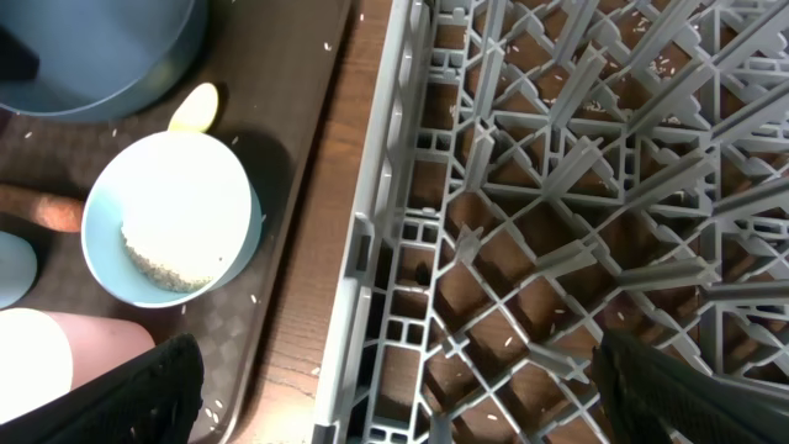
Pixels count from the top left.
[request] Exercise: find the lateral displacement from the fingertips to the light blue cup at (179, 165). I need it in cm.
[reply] 15.5 cm left
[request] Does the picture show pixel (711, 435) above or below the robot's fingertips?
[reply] below
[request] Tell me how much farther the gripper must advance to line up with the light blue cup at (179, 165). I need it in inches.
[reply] 8.1 in
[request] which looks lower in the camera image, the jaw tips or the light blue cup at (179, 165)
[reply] the jaw tips
